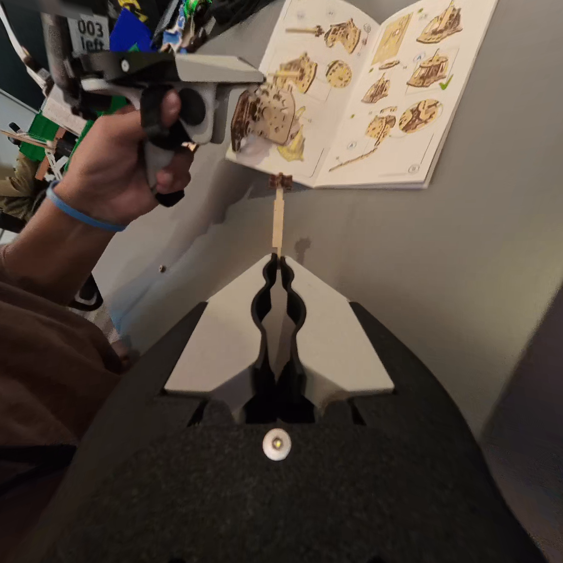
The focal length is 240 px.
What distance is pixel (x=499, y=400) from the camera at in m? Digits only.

0.106

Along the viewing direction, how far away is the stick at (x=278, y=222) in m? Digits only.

0.147

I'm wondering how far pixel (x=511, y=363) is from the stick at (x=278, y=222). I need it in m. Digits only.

0.136

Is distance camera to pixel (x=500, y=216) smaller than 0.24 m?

yep

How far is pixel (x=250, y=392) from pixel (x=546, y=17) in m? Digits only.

0.260

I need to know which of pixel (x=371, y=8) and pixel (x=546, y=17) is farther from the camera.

pixel (x=371, y=8)

